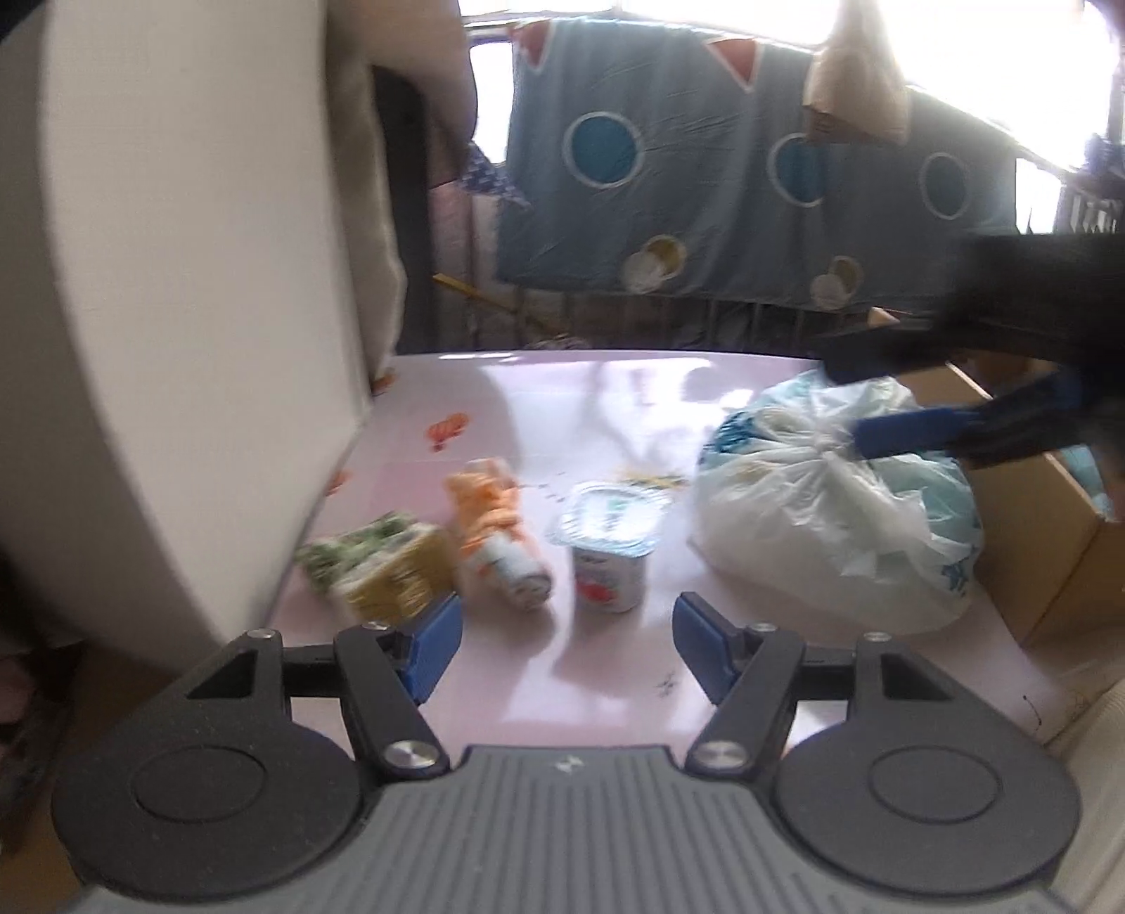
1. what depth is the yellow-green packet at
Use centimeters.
28.7cm
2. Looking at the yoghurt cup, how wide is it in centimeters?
5.7cm
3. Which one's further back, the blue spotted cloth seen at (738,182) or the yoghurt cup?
the blue spotted cloth
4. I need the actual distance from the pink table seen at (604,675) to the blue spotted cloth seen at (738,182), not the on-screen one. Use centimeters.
145.7cm
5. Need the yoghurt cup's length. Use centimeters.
8.1cm
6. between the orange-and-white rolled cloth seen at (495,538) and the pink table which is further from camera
the orange-and-white rolled cloth
